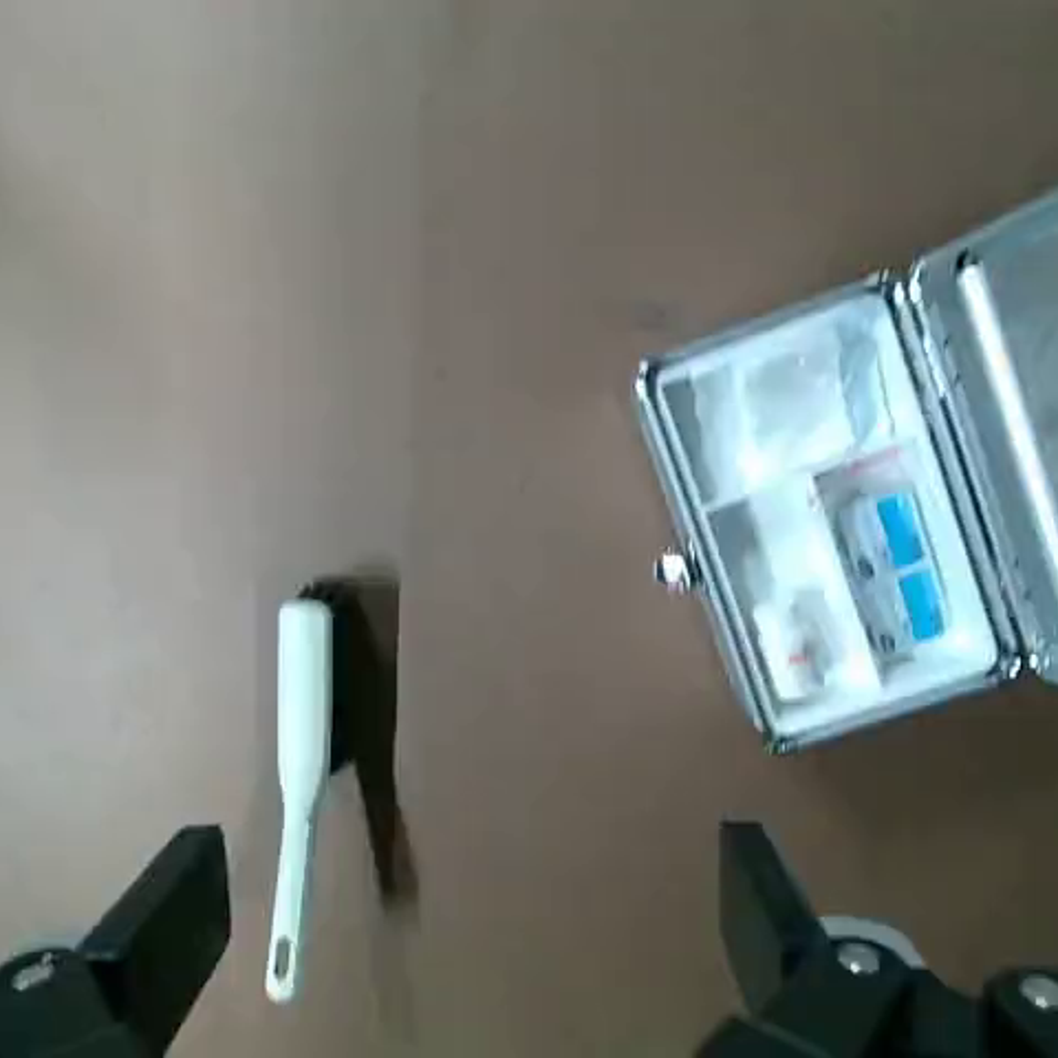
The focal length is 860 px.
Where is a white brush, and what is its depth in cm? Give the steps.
Location: (307, 622)
Edge pixels: (294, 995), (307, 601)
Apparent size = √((307 − 294)² + (995 − 601)²) = 394 px
Real size ≈ 26.8 cm
Distance = focal length × real size / apparent size = 860 × 26.8 / 394 = 58.5 cm
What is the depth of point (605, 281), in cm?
60.7
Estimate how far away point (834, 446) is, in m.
0.52
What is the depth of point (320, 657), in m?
0.60
